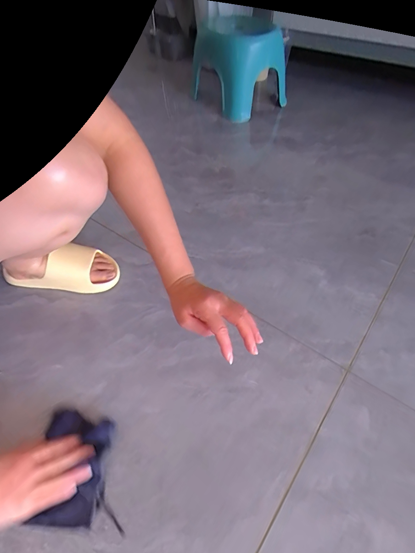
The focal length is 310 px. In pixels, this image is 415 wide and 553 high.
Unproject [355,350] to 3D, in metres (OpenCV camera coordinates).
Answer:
(0.252, 0.126, 0.526)

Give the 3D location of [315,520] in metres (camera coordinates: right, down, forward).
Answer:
(0.139, 0.314, 0.396)

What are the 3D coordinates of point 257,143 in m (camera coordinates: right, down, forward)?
(0.159, -0.422, 0.977)

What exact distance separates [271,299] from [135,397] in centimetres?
30.3

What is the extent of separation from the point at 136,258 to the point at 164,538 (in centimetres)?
49.0

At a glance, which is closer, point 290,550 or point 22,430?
point 290,550

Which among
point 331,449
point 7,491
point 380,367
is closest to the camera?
point 7,491

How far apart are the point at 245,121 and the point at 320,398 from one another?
31.95 inches

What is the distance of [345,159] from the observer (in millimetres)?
823

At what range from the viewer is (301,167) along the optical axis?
0.902m

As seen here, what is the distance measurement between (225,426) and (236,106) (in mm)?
871

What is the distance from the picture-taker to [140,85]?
4.413 feet

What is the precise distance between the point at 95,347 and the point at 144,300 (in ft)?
0.414

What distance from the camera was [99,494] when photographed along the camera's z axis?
41.3 centimetres

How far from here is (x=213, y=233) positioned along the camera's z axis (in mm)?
701

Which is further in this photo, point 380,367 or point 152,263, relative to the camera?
point 152,263

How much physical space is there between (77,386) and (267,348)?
325 mm

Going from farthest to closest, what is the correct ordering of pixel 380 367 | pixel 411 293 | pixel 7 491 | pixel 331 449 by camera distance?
1. pixel 411 293
2. pixel 380 367
3. pixel 331 449
4. pixel 7 491

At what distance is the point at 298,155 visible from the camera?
91.9cm

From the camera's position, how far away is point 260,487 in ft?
1.368

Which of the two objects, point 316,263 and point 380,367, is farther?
point 316,263

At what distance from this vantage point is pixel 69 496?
40.7cm

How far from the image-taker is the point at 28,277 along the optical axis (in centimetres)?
61.0
